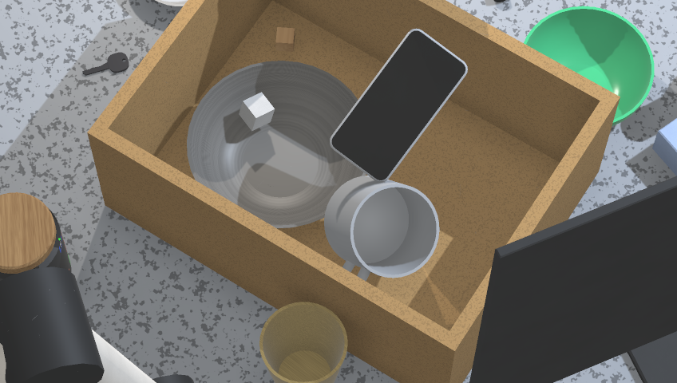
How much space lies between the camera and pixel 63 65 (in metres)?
2.16

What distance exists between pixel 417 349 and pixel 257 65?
366 millimetres

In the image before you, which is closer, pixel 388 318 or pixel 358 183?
pixel 388 318

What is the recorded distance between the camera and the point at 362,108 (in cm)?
197.5

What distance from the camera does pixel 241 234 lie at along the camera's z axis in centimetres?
192.4

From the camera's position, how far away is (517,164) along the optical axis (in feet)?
6.92

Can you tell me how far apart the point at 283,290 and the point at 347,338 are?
77 millimetres

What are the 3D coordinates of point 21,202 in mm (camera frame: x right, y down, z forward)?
(-299, 10, 1965)

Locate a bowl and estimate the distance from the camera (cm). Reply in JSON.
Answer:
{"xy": [277, 152], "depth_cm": 211.0}

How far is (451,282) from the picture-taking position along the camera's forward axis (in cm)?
205.8

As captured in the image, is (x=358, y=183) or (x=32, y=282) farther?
(x=358, y=183)

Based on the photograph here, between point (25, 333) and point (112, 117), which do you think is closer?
point (25, 333)

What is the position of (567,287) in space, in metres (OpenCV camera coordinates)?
(0.180, 0.076, 1.638)

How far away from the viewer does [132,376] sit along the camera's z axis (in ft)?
5.47

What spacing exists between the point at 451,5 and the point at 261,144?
257 mm

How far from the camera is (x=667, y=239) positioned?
163.6 centimetres

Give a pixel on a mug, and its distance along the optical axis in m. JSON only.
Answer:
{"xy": [381, 227], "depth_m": 2.046}

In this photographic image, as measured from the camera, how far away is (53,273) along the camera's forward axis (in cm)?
153.8

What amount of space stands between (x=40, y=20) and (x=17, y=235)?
31.7 centimetres
